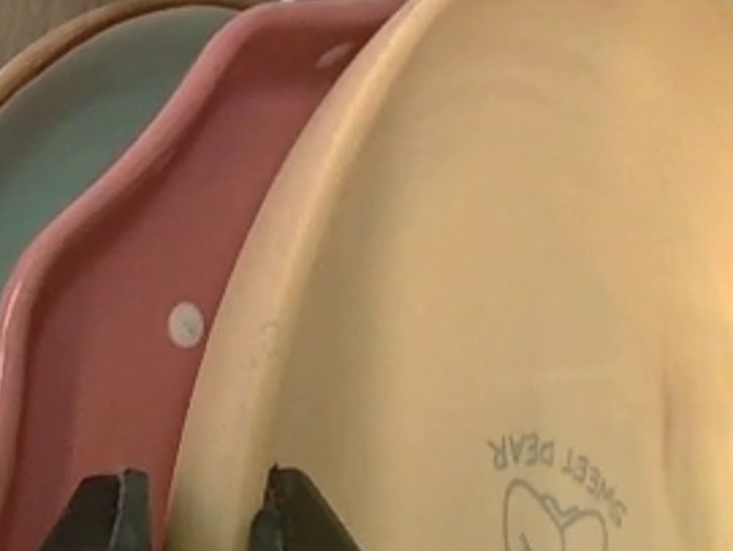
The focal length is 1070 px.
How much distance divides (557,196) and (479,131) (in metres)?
0.022

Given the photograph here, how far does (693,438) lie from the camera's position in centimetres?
19.2

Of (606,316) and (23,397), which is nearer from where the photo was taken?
(23,397)

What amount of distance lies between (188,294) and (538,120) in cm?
5.6

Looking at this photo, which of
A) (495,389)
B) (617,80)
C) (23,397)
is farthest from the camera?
(617,80)

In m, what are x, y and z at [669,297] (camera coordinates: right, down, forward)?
(0.049, 0.003, 0.188)

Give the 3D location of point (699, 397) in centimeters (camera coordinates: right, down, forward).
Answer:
(5.5, 2.0, 19.4)

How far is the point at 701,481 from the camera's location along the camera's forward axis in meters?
0.193

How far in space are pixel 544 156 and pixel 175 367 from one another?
61 millimetres

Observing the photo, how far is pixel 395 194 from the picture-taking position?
131 millimetres

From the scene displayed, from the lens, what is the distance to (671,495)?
0.185 metres

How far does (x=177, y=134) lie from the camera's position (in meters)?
0.136

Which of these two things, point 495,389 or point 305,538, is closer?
point 305,538

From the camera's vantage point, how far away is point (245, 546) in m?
0.087

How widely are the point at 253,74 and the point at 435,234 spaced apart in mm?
34

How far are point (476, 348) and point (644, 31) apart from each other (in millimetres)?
60

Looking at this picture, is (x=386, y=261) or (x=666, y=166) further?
(x=666, y=166)

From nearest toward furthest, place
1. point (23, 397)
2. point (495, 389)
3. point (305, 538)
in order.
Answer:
point (305, 538)
point (23, 397)
point (495, 389)

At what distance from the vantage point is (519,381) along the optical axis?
154 millimetres

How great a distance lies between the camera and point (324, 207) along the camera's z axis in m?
0.098

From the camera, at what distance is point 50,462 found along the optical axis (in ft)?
0.393

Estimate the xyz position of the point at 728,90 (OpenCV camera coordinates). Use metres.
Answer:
(0.060, -0.032, 0.188)

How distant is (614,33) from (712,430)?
0.073 m
